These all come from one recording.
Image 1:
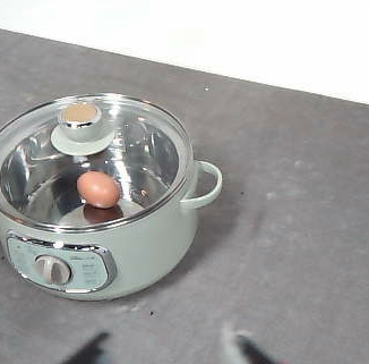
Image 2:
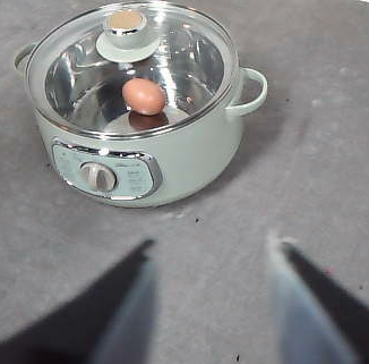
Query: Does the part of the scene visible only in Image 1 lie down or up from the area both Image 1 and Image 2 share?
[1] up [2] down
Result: 1
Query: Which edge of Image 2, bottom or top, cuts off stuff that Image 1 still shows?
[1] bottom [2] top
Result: 2
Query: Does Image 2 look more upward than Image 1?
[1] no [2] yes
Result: 1
